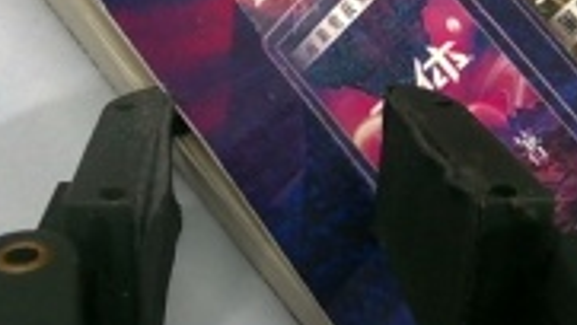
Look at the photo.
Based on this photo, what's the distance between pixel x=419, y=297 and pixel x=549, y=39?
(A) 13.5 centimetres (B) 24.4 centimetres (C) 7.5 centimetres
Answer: (C)
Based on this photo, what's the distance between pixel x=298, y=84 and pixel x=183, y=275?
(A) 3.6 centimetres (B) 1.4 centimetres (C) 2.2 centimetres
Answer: (A)
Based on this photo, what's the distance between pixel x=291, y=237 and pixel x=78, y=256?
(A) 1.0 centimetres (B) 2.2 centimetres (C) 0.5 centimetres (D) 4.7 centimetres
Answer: (D)
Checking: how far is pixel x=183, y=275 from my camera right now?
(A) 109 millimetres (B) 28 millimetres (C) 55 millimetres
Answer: (A)
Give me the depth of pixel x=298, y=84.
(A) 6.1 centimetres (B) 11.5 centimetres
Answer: (B)
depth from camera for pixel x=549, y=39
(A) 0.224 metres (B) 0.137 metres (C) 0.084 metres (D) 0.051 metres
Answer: (B)
